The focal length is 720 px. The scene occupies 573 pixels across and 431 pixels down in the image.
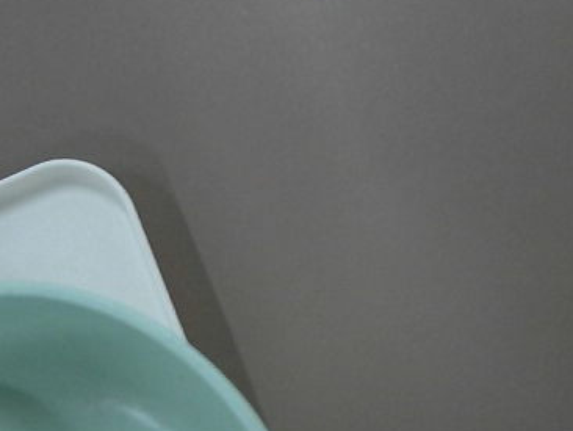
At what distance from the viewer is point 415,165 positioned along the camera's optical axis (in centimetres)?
31.8

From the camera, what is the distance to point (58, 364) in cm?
21.4

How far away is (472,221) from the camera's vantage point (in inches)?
12.44

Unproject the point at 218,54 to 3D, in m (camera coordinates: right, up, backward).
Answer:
(-0.031, 0.073, -0.325)

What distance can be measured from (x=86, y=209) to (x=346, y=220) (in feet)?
0.387

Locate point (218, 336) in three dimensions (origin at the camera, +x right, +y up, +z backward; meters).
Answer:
(-0.030, -0.054, -0.323)

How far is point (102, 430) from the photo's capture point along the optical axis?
0.210m

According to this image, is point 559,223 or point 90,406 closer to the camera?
point 90,406

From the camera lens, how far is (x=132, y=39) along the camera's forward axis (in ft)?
1.077

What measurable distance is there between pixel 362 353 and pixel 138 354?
125 millimetres

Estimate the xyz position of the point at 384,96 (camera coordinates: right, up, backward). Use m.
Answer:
(0.043, 0.052, -0.319)

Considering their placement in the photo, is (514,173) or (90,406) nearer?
(90,406)

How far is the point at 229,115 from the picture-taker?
324 millimetres

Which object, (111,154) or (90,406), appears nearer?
(90,406)

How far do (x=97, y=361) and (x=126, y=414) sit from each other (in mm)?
18

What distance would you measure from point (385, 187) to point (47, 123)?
0.517 feet

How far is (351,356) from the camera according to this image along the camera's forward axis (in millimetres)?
319

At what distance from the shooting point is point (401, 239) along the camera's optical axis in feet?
1.043

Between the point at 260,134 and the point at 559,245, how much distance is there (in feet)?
0.448

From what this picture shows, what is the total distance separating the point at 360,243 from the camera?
319mm
